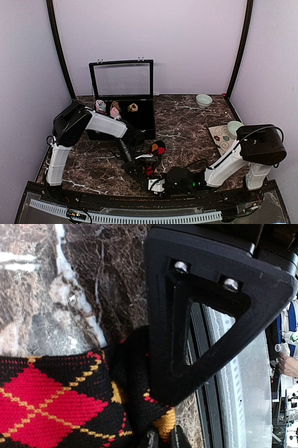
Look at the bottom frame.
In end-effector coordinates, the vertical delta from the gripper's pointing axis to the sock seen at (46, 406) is 4 cm up.
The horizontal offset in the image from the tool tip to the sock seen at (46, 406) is 5 cm left.
